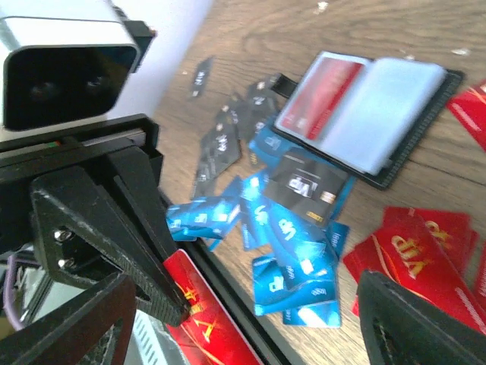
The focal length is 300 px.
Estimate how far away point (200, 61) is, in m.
0.572
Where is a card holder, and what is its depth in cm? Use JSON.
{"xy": [284, 87], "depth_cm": 34.7}
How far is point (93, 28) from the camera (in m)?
0.093
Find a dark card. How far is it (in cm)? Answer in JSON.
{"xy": [306, 184], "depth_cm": 28.5}
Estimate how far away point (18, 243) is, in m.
0.139
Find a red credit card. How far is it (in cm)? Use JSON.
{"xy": [209, 327], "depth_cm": 11.9}
